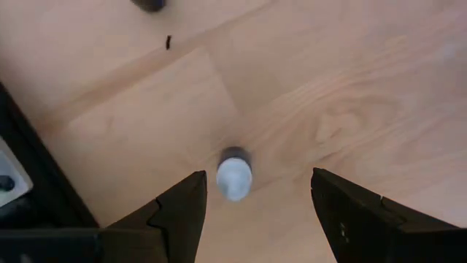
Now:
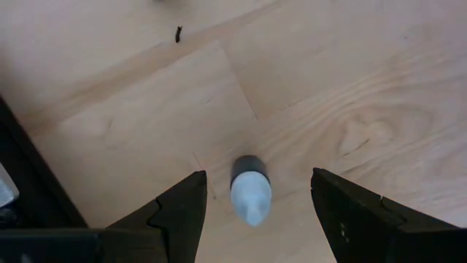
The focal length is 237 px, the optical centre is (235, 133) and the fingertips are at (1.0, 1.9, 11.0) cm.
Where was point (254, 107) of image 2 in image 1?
[237, 103]
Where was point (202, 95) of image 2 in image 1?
[191, 95]
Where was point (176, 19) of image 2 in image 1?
[165, 28]
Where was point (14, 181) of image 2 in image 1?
[28, 174]
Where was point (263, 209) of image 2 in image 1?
[243, 189]
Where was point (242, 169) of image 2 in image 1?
[227, 158]
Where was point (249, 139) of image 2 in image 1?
[234, 132]
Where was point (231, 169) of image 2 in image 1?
[218, 159]
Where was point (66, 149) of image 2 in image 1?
[72, 148]
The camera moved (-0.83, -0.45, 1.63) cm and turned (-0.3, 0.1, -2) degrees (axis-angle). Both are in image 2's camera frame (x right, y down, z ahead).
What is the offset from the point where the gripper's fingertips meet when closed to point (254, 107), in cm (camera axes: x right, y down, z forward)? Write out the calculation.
Same point in image 1: (237, 103)
Lens distortion: small
Corrected for the turn = (237, 103) rotated by (0.3, -0.1, 2) degrees = (238, 102)
Parallax in x = 238 − 254 = -16 px
Pixels from centre = 238 − 235 = 3 px
Depth = (focal length × move right − pixels from centre × move ahead) ÷ parallax = (237 × (-0.83) − 3 × 1.63) ÷ (-16) = (-196.71 − 4.89) ÷ (-16) = -201.6 ÷ (-16) = 12.6 cm
Right of the camera = (x − centre x) × depth ÷ focal length = (254 − 235) × 12.6 ÷ 237 = 1.0 cm
Down from the camera = (y − centre y) × depth ÷ focal length = (107 − 133) × 12.6 ÷ 237 = -1.4 cm
Offset = (right, down, depth) − fingertips = (1.0, -1.4, 12.6) − (1.0, 1.9, 11.0) = (0.0, -3.3, 1.6) cm
Between the fingers? no
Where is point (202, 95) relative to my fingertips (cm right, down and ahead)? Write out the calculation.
Same point in image 1: (191, 95)
Lens distortion: small
Corrected for the turn = (191, 95) rotated by (0.3, -0.1, 2) degrees = (192, 92)
Parallax in x = 192 − 202 = -10 px
Pixels from centre = 192 − 235 = -43 px
Depth = (focal length × move right − pixels from centre × move ahead) ÷ parallax = (237 × (-0.83) − (-43) × 1.63) ÷ (-10) = (-196.71 − (-70.09)) ÷ (-10) = -126.62 ÷ (-10) = 12.7 cm
Right of the camera = (x − centre x) × depth ÷ focal length = (202 − 235) × 12.7 ÷ 237 = -1.8 cm
Down from the camera = (y − centre y) × depth ÷ focal length = (95 − 133) × 12.7 ÷ 237 = -2.0 cm
Offset = (right, down, depth) − fingertips = (-1.8, -2.0, 12.7) − (1.0, 1.9, 11.0) = (-2.8, -3.9, 1.7) cm
Between the fingers? no
